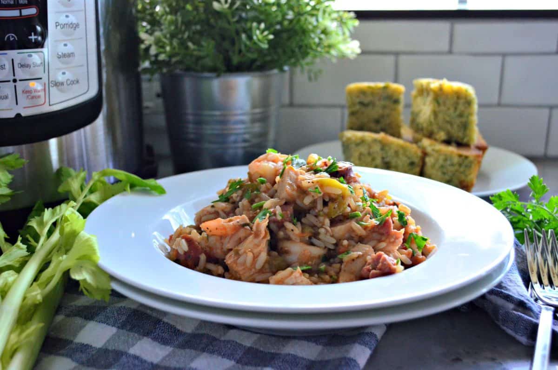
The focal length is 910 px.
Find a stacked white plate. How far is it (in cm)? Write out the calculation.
Position in the image: (303, 306)
Edge pixels: (102, 256), (511, 260)
Span in the image = sqrt((511 - 102)^2 + (260 - 256)^2) = 409 px
Physical span: about 24.9 cm
Distance from the camera = focal length * physical span / span in the image = 910 * 24.9 / 409 = 55.4 cm
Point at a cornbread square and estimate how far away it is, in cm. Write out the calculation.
Position in the image: (381, 152)
Edge pixels: (341, 142), (421, 162)
Span in the image = sqrt((421 - 341)^2 + (162 - 142)^2) = 82 px
Physical span: about 7.5 cm
Distance from the camera = focal length * physical span / span in the image = 910 * 7.5 / 82 = 83.2 cm
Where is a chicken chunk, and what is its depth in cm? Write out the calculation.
Position in the image: (251, 255)
Edge pixels: (242, 280), (266, 217)
Span in the image = sqrt((266 - 242)^2 + (280 - 217)^2) = 67 px
Physical span: about 4.3 cm
Distance from the camera = focal length * physical span / span in the image = 910 * 4.3 / 67 = 58.4 cm
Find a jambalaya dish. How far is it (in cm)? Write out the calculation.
Position in the image: (300, 227)
Edge pixels: (166, 241), (418, 227)
Span in the image = sqrt((418 - 166)^2 + (241 - 227)^2) = 252 px
Physical span: about 16.7 cm
Distance from the camera = focal length * physical span / span in the image = 910 * 16.7 / 252 = 60.3 cm
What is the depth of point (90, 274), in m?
0.54
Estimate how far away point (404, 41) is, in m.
0.93
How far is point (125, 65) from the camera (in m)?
0.75
